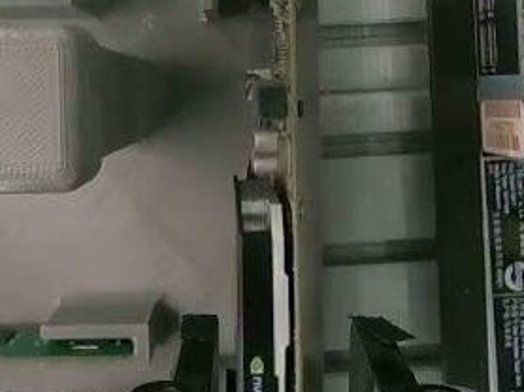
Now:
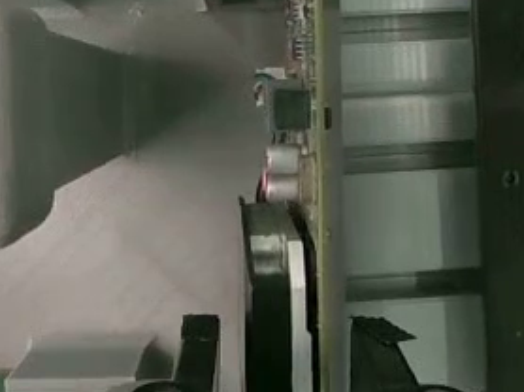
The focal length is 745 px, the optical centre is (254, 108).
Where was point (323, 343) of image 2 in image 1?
[298, 286]
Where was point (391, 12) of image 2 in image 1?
[362, 21]
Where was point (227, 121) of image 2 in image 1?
[224, 114]
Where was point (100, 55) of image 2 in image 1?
[121, 59]
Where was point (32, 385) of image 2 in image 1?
[62, 330]
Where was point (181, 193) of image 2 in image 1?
[186, 174]
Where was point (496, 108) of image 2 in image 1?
[448, 102]
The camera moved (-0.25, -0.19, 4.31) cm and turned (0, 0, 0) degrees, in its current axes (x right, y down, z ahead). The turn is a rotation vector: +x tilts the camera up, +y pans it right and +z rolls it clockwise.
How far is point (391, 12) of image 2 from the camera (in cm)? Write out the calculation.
Match in image 1: (362, 21)
Lens distortion: small
With the camera's turn undone = (362, 21) rotated by (0, 0, 0) degrees = (362, 21)
Shift in x = 362 - 391 = -29 px
Pixels from centre = 362 - 254 = 108 px
Depth = (focal length × move right - pixels from centre × move ahead) / shift = (745 × (-0.25) - 108 × 4.31) / (-29) = (-186.25 - 465.48) / (-29) = -651.73 / (-29) = 22.5 cm
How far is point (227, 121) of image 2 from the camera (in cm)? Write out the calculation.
Match in image 1: (224, 114)
Lens distortion: small
With the camera's turn undone = (224, 114) rotated by (0, 0, 0) degrees = (224, 114)
Shift in y = 114 - 121 = -7 px, too small to triangulate
Depth by eye ≈ 22.5 cm
